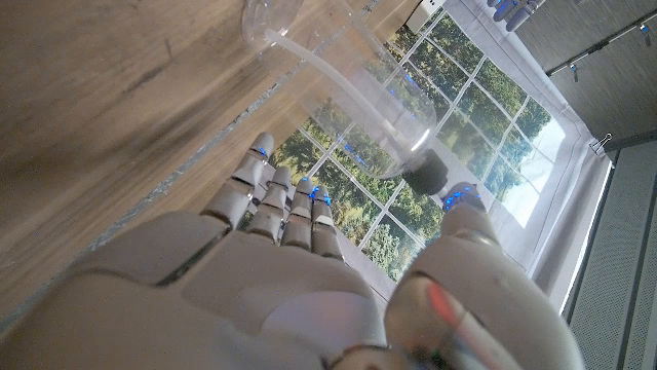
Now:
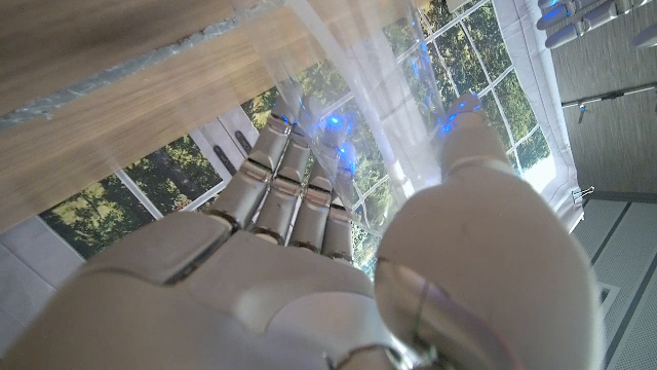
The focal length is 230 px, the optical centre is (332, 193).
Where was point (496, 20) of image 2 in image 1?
[456, 25]
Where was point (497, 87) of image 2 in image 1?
[477, 77]
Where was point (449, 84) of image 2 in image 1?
[432, 89]
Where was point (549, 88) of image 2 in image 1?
[527, 62]
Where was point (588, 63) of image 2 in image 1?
[561, 28]
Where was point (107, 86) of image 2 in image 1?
[195, 163]
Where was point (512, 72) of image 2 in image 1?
[487, 60]
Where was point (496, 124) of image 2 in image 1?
[488, 108]
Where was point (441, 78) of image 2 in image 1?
[424, 86]
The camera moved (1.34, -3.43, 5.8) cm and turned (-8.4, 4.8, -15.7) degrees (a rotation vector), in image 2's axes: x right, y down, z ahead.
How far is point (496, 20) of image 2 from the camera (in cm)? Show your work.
In image 1: (456, 25)
Lens distortion: small, but non-square pixels can throw off triangulation
Depth by eye ~ 67.0 cm
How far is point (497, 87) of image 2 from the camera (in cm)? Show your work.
In image 1: (477, 77)
Lens distortion: small, but non-square pixels can throw off triangulation
Depth by eye ~ 67.8 cm
